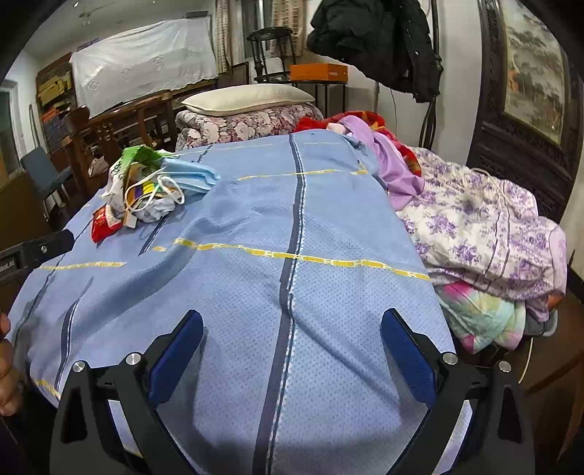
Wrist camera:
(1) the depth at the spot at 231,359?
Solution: about 104 millimetres
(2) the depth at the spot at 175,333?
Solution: about 85 millimetres
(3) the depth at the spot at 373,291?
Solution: about 132 millimetres
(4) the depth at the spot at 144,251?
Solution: about 171 millimetres
